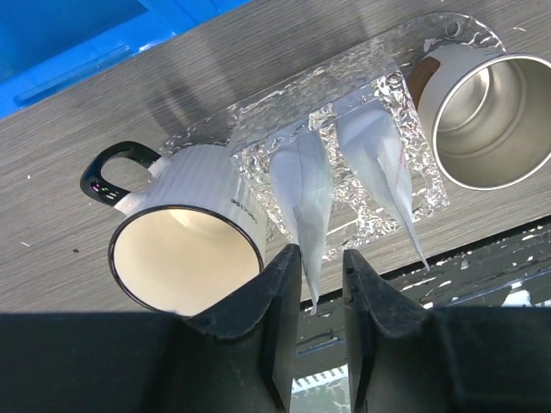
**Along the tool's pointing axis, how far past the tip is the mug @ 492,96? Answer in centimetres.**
Approx. 15 cm

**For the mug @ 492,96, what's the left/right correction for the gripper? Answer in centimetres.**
12 cm right

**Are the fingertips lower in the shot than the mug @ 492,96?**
Yes

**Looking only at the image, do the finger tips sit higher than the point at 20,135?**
No

